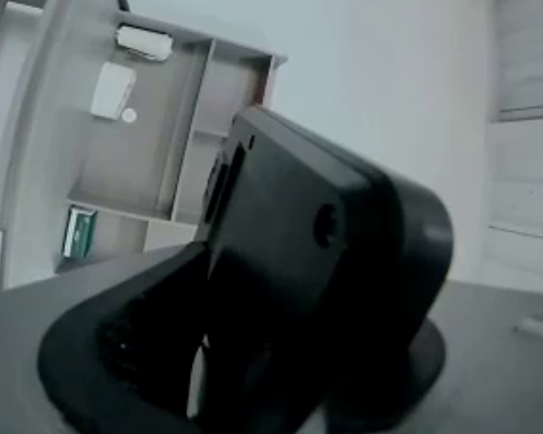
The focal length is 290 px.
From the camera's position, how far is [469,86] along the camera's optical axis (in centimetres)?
141.3

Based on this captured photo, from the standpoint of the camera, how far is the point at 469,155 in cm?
149.5

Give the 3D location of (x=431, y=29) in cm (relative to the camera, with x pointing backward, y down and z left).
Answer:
(-123.5, -93.6, -91.2)

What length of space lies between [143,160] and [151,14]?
543mm

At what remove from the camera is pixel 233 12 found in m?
0.884

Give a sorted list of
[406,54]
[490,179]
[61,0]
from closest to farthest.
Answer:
[61,0]
[406,54]
[490,179]

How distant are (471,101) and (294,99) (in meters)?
1.172

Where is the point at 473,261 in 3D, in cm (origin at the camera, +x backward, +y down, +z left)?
(-169.2, 34.6, -122.5)

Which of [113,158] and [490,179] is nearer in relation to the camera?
[113,158]

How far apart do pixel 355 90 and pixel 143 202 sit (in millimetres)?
967

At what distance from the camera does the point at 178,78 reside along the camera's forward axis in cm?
88.4

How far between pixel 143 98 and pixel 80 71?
0.990ft

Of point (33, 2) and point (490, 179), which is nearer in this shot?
point (33, 2)

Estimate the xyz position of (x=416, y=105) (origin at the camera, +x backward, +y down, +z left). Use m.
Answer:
(-1.278, -0.501, -0.728)

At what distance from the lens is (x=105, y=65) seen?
0.717 metres

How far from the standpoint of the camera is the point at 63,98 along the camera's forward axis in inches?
20.78

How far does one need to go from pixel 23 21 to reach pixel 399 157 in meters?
1.633

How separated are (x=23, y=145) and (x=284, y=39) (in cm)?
96.7

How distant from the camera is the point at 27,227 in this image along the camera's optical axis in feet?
1.791

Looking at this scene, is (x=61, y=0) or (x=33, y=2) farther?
(x=33, y=2)

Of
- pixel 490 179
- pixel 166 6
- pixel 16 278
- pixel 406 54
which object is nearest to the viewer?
pixel 16 278

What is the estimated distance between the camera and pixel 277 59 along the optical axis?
0.866 metres

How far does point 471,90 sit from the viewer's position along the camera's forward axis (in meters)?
1.422
